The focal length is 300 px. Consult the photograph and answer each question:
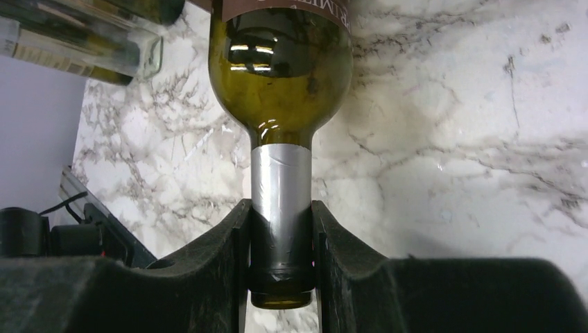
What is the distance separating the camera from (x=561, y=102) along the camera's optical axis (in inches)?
5.44

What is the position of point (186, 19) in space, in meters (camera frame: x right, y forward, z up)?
(-0.132, 0.361, 0.181)

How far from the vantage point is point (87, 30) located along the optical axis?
1.258 ft

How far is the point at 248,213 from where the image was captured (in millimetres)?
124

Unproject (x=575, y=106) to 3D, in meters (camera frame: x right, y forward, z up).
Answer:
(0.127, 0.135, 0.028)

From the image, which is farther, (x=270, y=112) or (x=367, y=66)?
(x=367, y=66)

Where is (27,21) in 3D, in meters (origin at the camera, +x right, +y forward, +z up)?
(-0.309, 0.344, 0.170)

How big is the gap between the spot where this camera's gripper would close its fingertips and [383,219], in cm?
7.3

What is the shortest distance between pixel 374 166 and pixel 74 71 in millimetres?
429

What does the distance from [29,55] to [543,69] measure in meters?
0.51

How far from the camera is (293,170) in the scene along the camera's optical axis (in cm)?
13.0

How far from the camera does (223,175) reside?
0.29m

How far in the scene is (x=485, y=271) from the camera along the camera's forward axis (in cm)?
3.3

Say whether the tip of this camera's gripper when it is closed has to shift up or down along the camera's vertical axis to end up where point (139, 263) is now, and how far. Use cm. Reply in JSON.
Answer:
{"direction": "down", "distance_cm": 10.7}

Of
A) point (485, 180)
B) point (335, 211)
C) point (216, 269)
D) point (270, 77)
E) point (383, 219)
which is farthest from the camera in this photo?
point (335, 211)

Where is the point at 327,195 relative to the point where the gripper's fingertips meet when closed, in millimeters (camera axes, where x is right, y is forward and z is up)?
(28, 67, -1)

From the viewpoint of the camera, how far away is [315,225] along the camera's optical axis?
0.363ft

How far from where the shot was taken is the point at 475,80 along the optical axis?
16.1cm

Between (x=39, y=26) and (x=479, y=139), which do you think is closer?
(x=479, y=139)

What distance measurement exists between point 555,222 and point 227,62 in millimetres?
166

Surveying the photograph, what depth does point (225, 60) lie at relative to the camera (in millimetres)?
134

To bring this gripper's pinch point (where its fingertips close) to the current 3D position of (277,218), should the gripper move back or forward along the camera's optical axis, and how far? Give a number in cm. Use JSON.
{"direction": "back", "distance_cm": 2.5}

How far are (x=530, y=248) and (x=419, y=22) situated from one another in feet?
0.45

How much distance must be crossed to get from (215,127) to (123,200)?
0.774ft

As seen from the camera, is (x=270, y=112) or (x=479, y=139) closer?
(x=270, y=112)

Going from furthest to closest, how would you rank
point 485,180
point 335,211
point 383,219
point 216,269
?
point 335,211 > point 383,219 > point 485,180 > point 216,269

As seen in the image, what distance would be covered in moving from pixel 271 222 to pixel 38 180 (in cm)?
72.9
